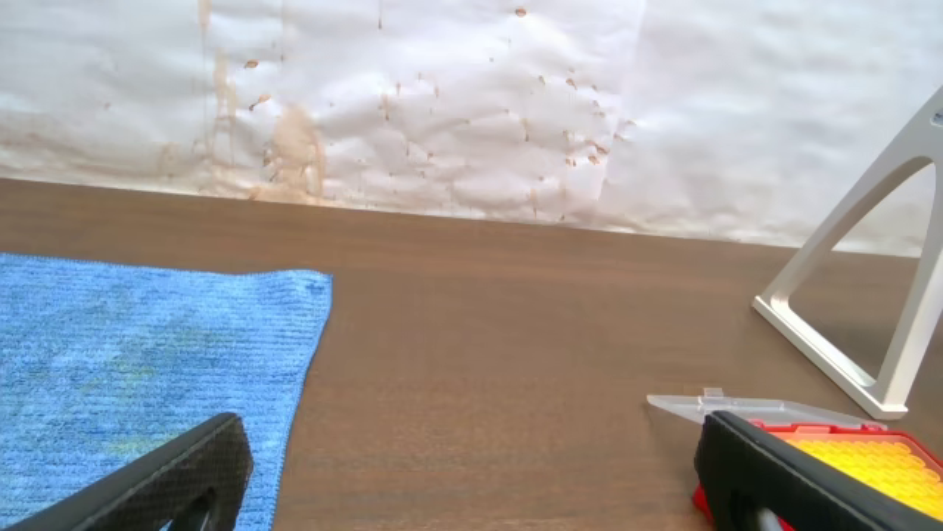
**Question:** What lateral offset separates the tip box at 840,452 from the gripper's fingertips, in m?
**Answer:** Right: 0.206 m

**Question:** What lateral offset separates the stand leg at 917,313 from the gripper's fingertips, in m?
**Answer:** Right: 0.339 m

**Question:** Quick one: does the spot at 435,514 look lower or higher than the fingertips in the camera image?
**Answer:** Lower

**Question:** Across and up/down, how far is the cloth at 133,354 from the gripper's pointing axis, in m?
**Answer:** Left: 0.246 m, down: 0.131 m

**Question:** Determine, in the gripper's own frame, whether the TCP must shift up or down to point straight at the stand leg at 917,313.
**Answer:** Down

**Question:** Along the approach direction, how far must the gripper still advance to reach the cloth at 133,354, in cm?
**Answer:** Roughly 18.7 cm

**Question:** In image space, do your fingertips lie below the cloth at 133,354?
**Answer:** Yep

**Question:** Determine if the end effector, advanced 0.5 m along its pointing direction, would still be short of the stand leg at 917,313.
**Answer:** Nope

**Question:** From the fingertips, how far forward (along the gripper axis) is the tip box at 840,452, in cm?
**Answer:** Roughly 13.7 cm

